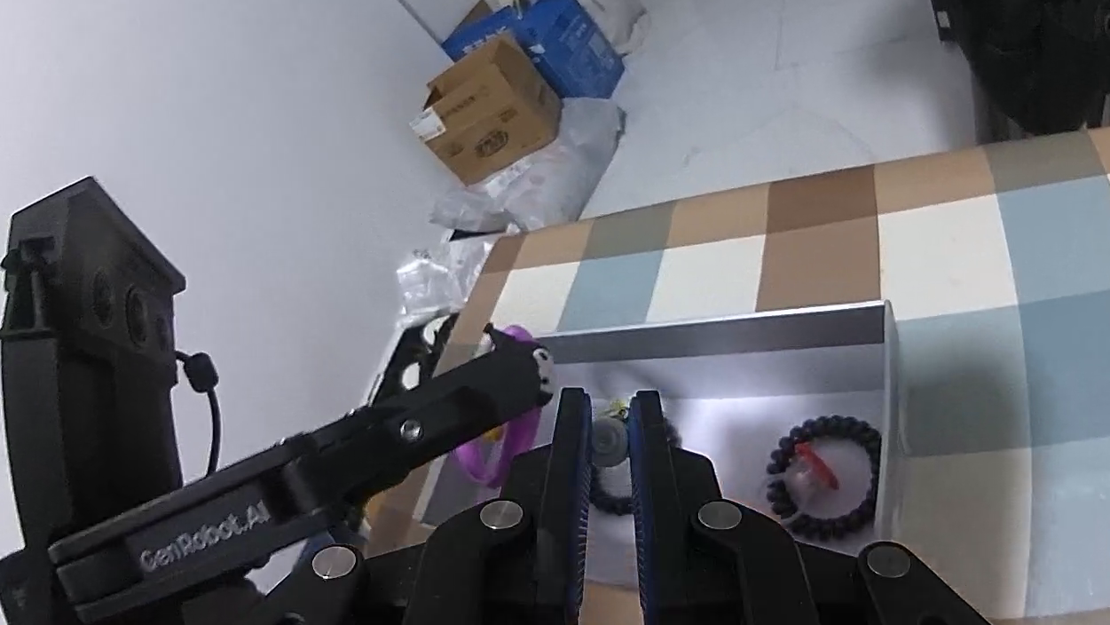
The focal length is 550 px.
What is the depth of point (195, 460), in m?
0.734
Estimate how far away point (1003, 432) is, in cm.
16.0
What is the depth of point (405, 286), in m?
1.121
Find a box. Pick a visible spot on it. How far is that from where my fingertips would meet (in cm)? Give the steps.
Where the fingertips would meet: pixel (616, 415), depth ~ 12.9 cm
Box: pixel (490, 111), depth ~ 111.4 cm
Ahead = object depth - fingertip depth = 111.4 - 12.9 = 98.5 cm
Right of the fingertips ~ -26.0 cm
Down from the fingertips ~ -36.3 cm
Distance = sqrt(ahead**2 + right**2 + down**2) = sqrt(98.5**2 + (-26.0)**2 + (-36.3)**2) = 108.1 cm
